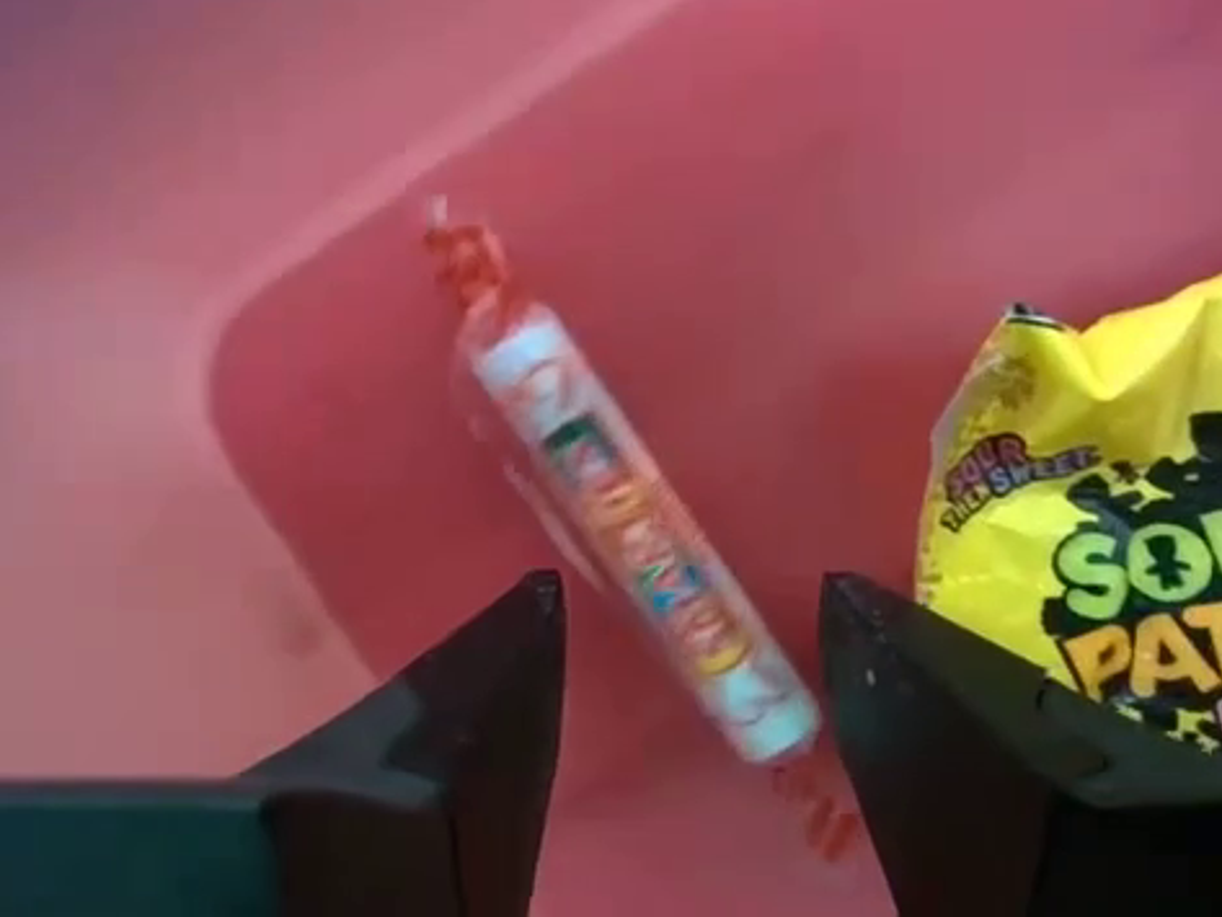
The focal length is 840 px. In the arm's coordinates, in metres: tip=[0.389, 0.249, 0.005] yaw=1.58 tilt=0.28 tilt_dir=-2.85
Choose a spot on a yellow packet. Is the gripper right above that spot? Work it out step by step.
Yellow packet: pixel (1184, 515)
Where the gripper would land: (697, 603)
Gap right in the picture ≈ 0.055 m
Gap up in the picture ≈ 0.013 m
Picture right, in the arm's axes = (cos(yaw), sin(yaw)) = (cos(1.58), sin(1.58)) = (-0.009, 1.000)
Picture up, in the arm's axes = (-sin(yaw), cos(yaw)) = (-1.000, -0.009)
Move = gap right * picture right + gap up * picture up = 0.055 * (-0.009, 1.000) + 0.013 * (-1.000, -0.009) = (-0.013, 0.055) m
Target = tip + move = (0.389, 0.249) + (-0.013, 0.055) = (0.376, 0.304) m
Length of the move = sqrt((-0.013)^2 + 0.055^2) = 0.057 m
Lined up (within 0.02 m)? 0.057 >= 0.02, so no
